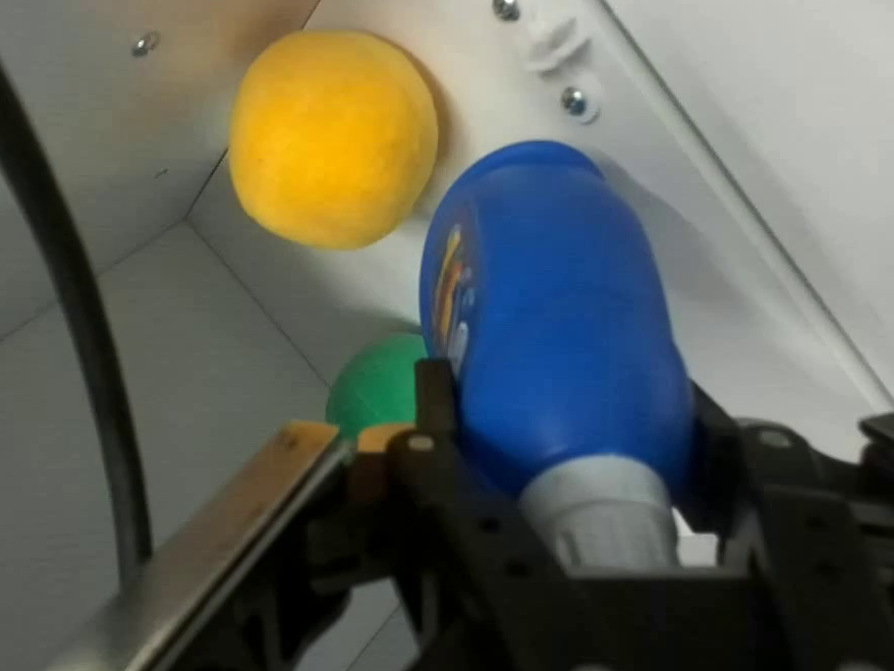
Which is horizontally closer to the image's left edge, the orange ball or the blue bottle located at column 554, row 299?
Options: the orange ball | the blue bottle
the orange ball
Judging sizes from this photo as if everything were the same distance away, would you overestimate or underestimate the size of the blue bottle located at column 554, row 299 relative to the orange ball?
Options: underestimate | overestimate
overestimate
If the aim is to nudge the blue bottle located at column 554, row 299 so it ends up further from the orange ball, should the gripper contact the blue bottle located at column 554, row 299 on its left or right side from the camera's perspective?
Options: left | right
left
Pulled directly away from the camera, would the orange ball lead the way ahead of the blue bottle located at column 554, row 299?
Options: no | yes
yes
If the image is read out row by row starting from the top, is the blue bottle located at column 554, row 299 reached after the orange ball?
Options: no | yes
yes
